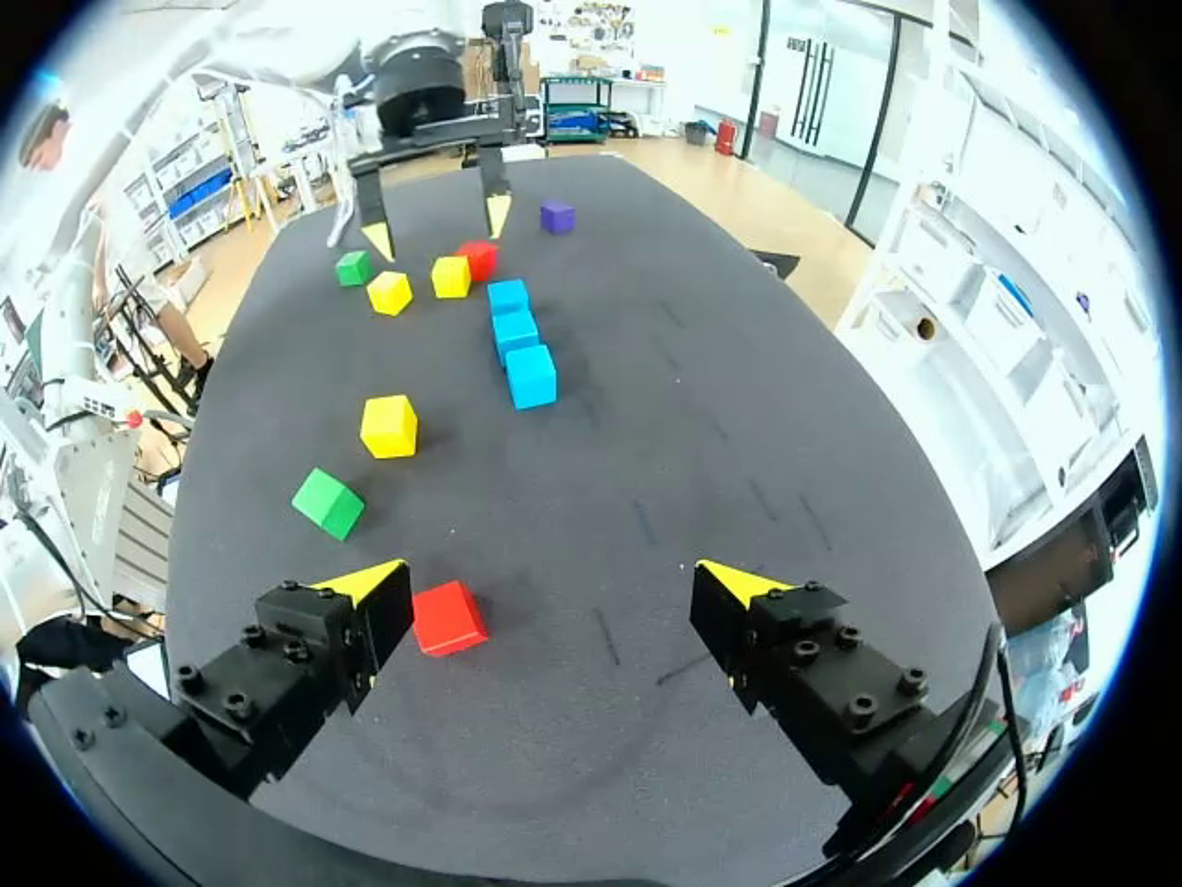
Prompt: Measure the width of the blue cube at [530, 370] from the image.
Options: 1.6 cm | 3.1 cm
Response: 3.1 cm

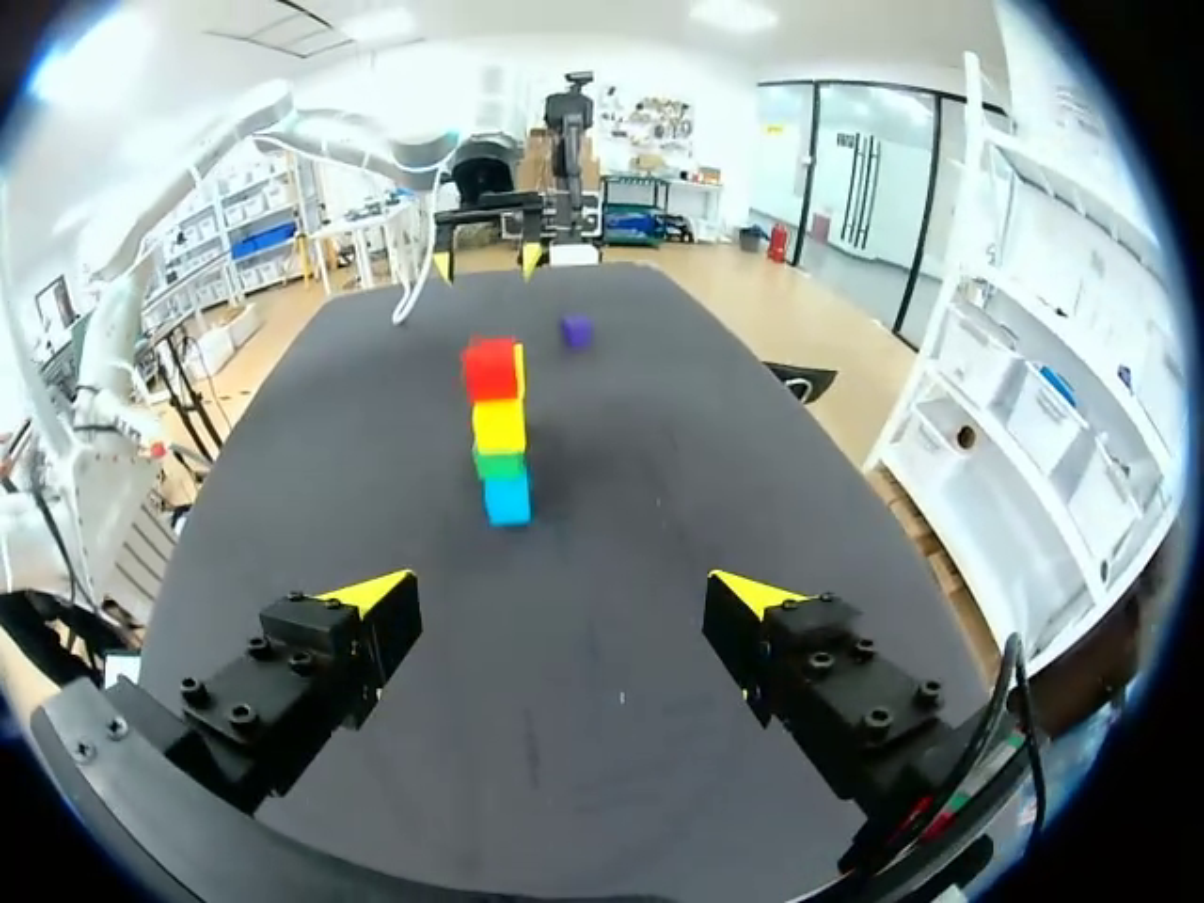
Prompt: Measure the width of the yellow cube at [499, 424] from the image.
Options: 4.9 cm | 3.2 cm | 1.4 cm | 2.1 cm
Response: 3.2 cm

